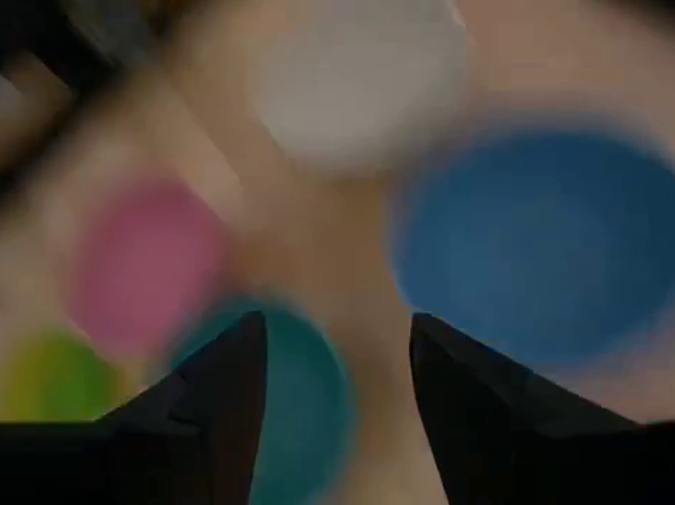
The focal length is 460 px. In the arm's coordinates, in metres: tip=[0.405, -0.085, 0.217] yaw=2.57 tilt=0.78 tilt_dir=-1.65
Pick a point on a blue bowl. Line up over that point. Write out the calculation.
Blue bowl: at (546, 232)
Where the gripper would land: (444, 377)
Offset right in the image: about 0.070 m
Offset up in the image: about 0.082 m
Image right, in the arm's axes = (cos(yaw), sin(yaw)) = (cos(2.57), sin(2.57)) = (-0.841, 0.541)
Image up, in the arm's axes = (-sin(yaw), cos(yaw)) = (-0.541, -0.841)
Move = offset right * image right + offset up * image up = 0.070 * (-0.841, 0.541) + 0.082 * (-0.541, -0.841) = (-0.103, -0.031) m
Goal = tip + move = (0.405, -0.085) + (-0.103, -0.031) = (0.302, -0.116) m
Length of the move = sqrt((-0.103)^2 + (-0.031)^2) = 0.108 m
Lined up to begin with (within 0.02 m)? 0.108 >= 0.02, so no
